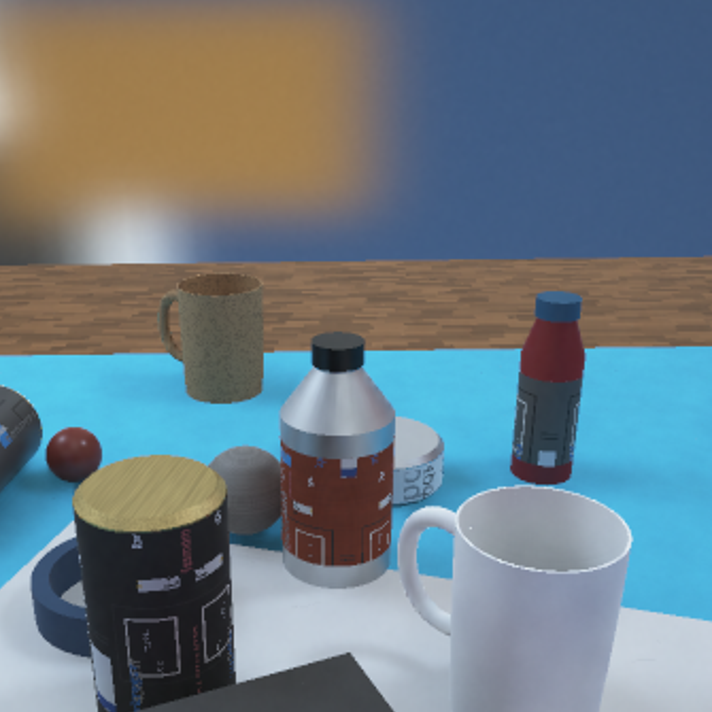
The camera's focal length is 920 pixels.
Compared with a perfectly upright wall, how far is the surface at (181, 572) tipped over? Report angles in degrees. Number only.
0
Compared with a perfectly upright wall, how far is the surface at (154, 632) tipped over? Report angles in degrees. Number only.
0
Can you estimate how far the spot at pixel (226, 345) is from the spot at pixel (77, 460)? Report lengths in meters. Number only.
0.186
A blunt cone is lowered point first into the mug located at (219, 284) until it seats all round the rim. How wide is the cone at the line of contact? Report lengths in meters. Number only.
0.071
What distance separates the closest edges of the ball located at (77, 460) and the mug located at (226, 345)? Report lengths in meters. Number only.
0.143
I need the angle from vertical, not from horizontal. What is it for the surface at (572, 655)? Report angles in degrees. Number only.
2
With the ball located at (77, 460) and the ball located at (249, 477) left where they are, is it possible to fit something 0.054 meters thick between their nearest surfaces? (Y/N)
Y
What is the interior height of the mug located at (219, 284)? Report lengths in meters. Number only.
0.094
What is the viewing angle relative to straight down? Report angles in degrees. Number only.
70
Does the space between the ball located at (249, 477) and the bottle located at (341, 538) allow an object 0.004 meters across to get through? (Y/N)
Y
